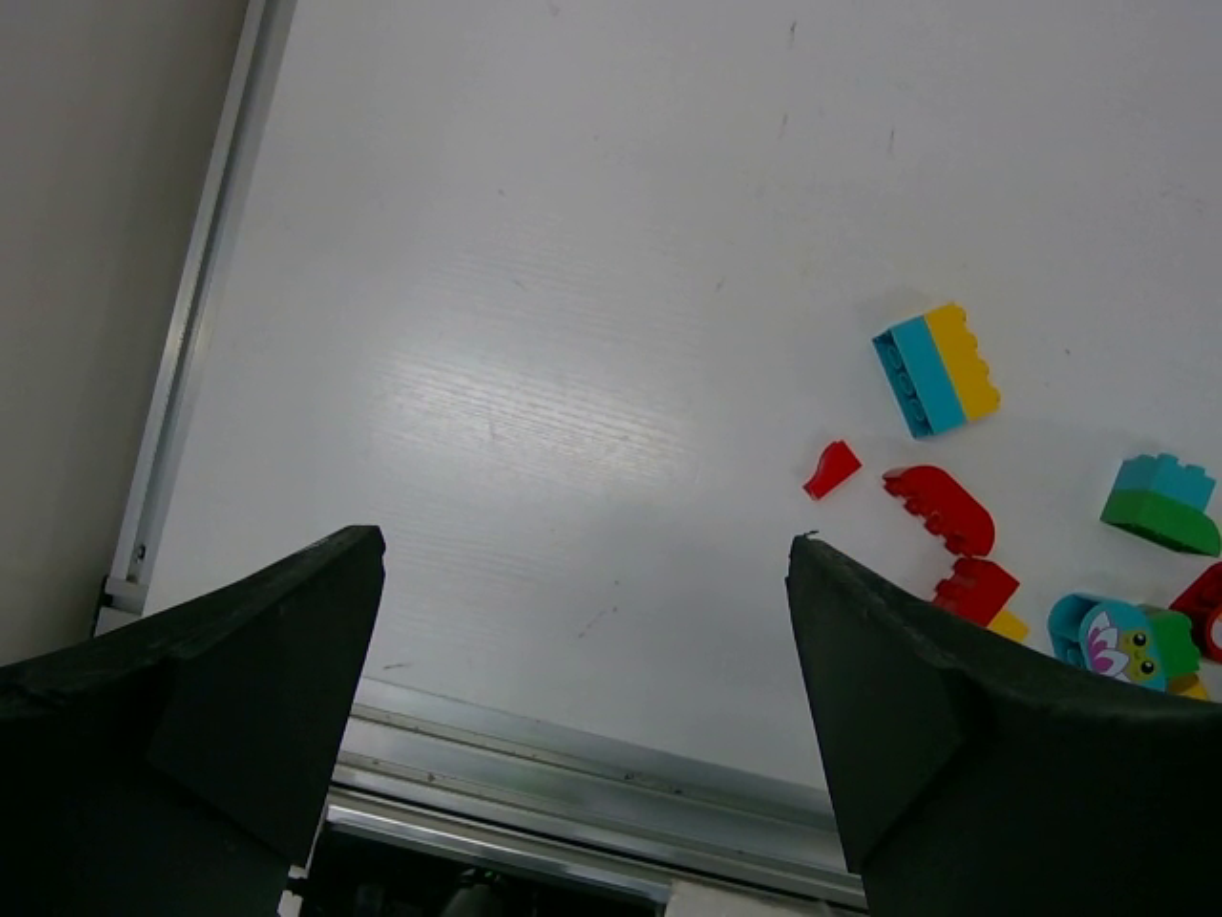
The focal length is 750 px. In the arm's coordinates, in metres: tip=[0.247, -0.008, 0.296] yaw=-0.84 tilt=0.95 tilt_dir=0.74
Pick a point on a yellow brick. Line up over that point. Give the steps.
Yellow brick: pixel (948, 323)
Going straight down, the gripper lands at: (604, 528)
Error right in the picture: about 0.186 m
Error up in the picture: about 0.113 m
Picture right, in the arm's axes = (cos(yaw), sin(yaw)) = (cos(-0.84), sin(-0.84)) = (0.667, -0.745)
Picture up, in the arm's axes = (-sin(yaw), cos(yaw)) = (0.745, 0.667)
Move = error right * picture right + error up * picture up = 0.186 * (0.667, -0.745) + 0.113 * (0.745, 0.667) = (0.208, -0.063) m
Target = tip + move = (0.247, -0.008) + (0.208, -0.063) = (0.455, -0.071) m
Distance to move = sqrt(0.208^2 + (-0.063)^2) = 0.217 m
Lined up to begin with (within 0.02 m)? 0.217 >= 0.02, so no
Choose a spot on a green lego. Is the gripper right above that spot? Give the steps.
Green lego: pixel (1148, 514)
Going straight down, the gripper lands at: (604, 528)
Error right in the picture: about 0.293 m
Error up in the picture: about 0.010 m
Picture right, in the arm's axes = (cos(yaw), sin(yaw)) = (cos(-0.84), sin(-0.84)) = (0.667, -0.745)
Picture up, in the arm's axes = (-sin(yaw), cos(yaw)) = (0.745, 0.667)
Move = error right * picture right + error up * picture up = 0.293 * (0.667, -0.745) + 0.010 * (0.745, 0.667) = (0.203, -0.212) m
Target = tip + move = (0.247, -0.008) + (0.203, -0.212) = (0.450, -0.220) m
Distance to move = sqrt(0.203^2 + (-0.212)^2) = 0.294 m
Lined up (within 0.02 m)? 0.294 >= 0.02, so no
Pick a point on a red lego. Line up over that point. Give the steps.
Red lego: pixel (930, 495)
Going straight down, the gripper lands at: (604, 528)
Error right in the picture: about 0.177 m
Error up in the picture: about 0.020 m
Picture right, in the arm's axes = (cos(yaw), sin(yaw)) = (cos(-0.84), sin(-0.84)) = (0.667, -0.745)
Picture up, in the arm's axes = (-sin(yaw), cos(yaw)) = (0.745, 0.667)
Move = error right * picture right + error up * picture up = 0.177 * (0.667, -0.745) + 0.020 * (0.745, 0.667) = (0.133, -0.119) m
Target = tip + move = (0.247, -0.008) + (0.133, -0.119) = (0.380, -0.127) m
Distance to move = sqrt(0.133^2 + (-0.119)^2) = 0.178 m
Lined up to begin with (within 0.02 m)? 0.178 >= 0.02, so no
